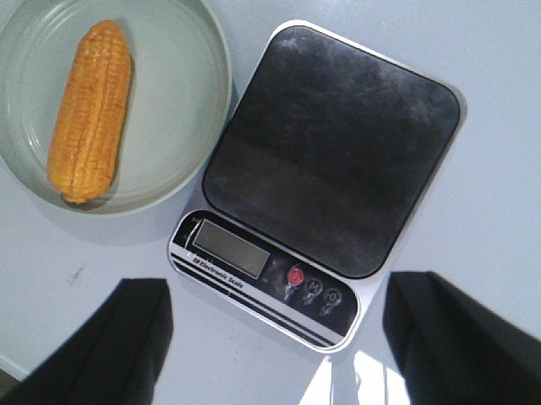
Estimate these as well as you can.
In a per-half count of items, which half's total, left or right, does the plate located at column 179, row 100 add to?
left
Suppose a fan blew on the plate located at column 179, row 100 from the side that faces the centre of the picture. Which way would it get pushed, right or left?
left
